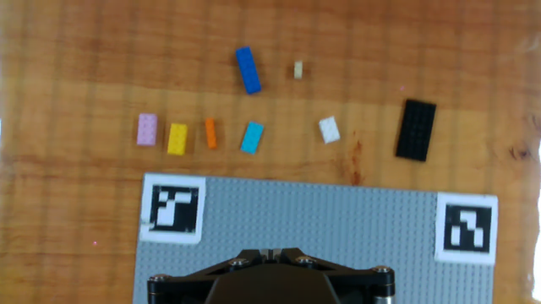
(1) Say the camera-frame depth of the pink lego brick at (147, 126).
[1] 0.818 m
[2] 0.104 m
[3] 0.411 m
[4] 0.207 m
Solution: [3]
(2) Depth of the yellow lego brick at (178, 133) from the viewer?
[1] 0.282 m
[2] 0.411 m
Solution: [2]
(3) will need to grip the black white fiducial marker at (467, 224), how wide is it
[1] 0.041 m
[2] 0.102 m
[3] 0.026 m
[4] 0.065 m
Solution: [4]
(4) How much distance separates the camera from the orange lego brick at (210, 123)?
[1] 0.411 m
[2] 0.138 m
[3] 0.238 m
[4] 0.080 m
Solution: [1]
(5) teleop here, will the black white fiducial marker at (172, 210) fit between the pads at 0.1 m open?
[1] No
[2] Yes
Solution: [2]
